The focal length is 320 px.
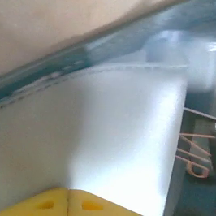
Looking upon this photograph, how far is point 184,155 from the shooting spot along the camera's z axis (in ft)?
0.345

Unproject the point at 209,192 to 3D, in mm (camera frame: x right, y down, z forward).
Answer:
(31, 26, 106)

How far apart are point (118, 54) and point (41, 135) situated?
0.027 m

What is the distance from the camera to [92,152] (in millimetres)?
88

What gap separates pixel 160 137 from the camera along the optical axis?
9.8 cm

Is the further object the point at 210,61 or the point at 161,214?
the point at 161,214

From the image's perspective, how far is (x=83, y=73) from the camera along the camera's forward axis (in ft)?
0.243

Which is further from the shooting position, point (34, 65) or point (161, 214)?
point (161, 214)

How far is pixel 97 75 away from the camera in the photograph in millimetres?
76

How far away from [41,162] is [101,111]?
0.020 meters

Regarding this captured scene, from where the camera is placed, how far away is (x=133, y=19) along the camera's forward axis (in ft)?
0.253

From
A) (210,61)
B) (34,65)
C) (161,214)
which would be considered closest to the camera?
(34,65)

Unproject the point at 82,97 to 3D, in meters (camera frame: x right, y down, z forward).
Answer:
(-0.006, -0.003, 0.077)

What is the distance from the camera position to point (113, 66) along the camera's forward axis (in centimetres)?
7.7

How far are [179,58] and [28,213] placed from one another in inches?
2.16

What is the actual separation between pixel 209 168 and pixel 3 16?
0.253 feet

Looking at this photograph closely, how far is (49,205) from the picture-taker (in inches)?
3.21
